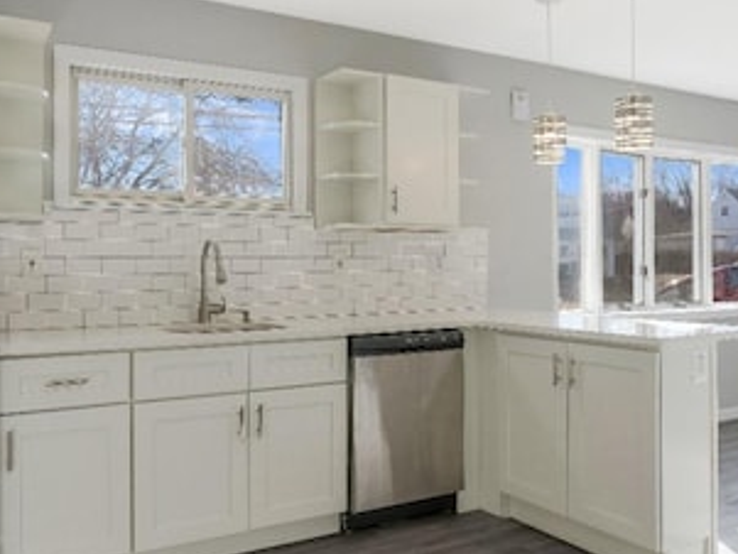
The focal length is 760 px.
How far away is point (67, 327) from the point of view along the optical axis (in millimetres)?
3404

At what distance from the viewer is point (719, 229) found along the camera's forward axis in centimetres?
602

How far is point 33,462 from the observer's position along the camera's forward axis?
279 cm

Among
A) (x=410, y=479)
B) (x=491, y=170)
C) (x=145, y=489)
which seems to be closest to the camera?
(x=145, y=489)

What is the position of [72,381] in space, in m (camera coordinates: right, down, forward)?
(-1.09, 0.38, 2.84)

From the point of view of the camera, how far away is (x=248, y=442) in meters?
3.19

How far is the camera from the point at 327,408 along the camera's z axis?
11.1 ft

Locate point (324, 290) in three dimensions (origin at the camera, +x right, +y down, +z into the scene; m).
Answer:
(-0.23, 0.07, 4.06)

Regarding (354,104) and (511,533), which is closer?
(511,533)

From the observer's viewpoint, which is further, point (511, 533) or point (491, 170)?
point (491, 170)

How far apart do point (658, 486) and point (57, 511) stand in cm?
222

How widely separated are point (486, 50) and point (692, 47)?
123 cm

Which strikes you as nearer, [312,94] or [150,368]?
[150,368]

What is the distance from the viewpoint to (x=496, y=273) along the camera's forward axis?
4681 millimetres

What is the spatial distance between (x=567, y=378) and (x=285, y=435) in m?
1.23

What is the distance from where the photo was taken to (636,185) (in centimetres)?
551

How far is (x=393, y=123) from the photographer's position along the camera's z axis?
387 cm

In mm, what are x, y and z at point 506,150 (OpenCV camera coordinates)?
(858, -786, 4701)

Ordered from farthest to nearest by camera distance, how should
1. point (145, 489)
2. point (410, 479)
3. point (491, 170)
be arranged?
point (491, 170) > point (410, 479) > point (145, 489)

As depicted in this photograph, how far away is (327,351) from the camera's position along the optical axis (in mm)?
3379

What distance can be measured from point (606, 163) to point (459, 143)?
149 centimetres

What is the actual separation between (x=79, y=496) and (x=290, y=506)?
87 centimetres

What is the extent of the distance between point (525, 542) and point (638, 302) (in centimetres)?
271
